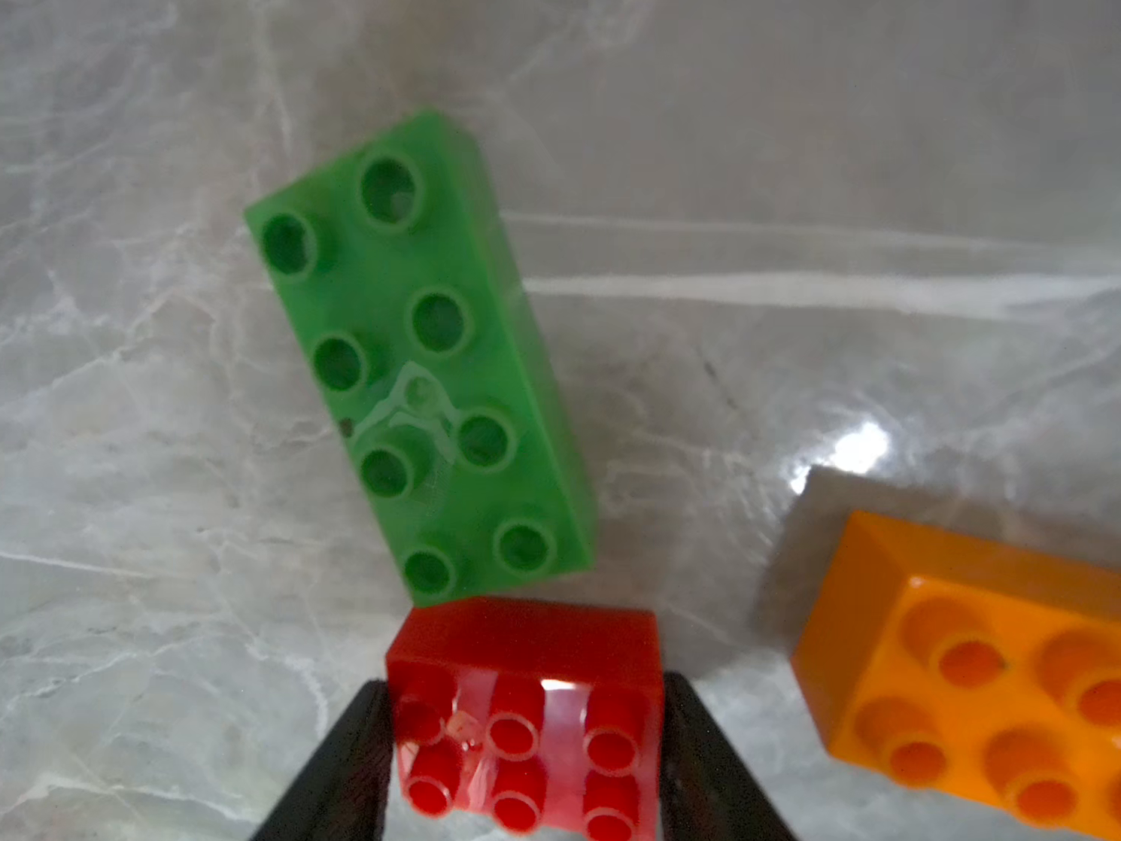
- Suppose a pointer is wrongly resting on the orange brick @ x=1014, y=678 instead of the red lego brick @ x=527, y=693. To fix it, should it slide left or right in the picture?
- Left
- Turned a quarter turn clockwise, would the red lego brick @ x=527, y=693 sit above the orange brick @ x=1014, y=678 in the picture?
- Yes
